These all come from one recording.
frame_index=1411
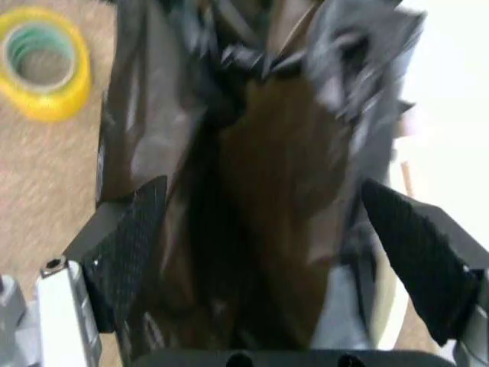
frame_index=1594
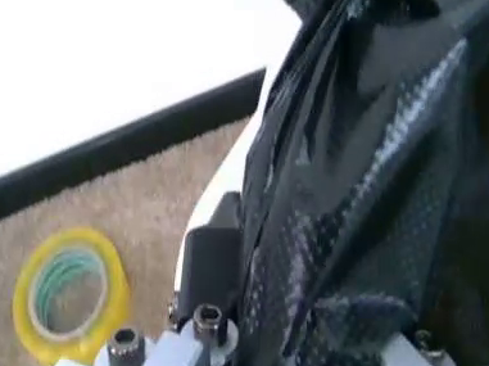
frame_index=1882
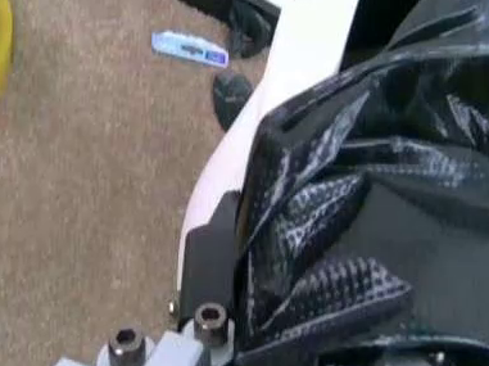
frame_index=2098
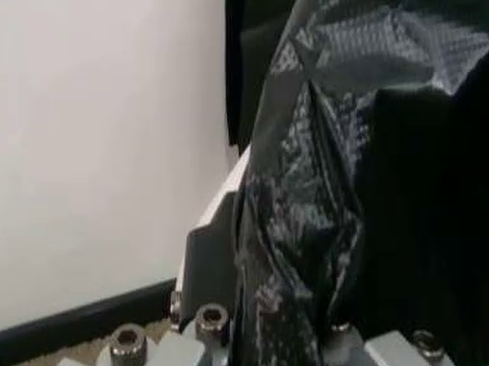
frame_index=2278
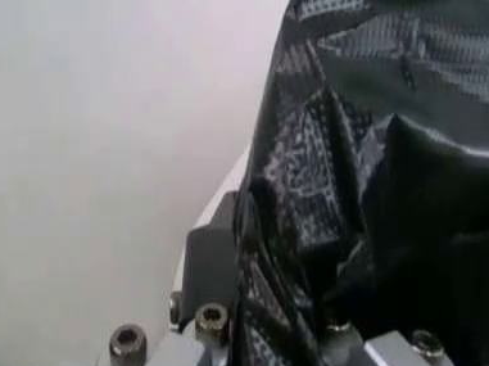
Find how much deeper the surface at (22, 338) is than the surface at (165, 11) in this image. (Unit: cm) 11.3 cm.
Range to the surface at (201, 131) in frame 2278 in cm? 39.0 cm.
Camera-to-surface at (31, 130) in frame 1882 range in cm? 42.6 cm.
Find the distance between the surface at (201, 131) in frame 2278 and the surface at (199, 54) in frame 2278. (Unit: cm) 5.4 cm.
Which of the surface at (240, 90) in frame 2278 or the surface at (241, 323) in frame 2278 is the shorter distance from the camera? The surface at (241, 323) in frame 2278.
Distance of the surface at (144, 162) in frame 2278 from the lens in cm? 39.6 cm.
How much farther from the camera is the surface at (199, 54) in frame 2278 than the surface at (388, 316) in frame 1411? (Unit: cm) 11.5 cm.
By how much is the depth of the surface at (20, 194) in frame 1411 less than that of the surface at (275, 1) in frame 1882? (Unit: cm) 21.8 cm.
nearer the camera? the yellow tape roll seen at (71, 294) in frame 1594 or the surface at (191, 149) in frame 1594 The yellow tape roll seen at (71, 294) in frame 1594.
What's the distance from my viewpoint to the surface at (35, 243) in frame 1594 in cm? 51.0 cm.
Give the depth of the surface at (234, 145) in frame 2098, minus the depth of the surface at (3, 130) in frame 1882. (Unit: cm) 8.4 cm.
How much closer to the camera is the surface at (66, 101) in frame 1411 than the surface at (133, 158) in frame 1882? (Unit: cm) 10.5 cm.
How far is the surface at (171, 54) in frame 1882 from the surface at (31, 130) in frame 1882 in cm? 19.0 cm.
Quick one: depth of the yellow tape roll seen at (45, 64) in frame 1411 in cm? 39.6 cm.
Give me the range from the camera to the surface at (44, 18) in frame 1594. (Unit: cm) 40.9 cm.
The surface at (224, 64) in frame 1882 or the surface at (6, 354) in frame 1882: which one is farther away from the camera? The surface at (224, 64) in frame 1882.
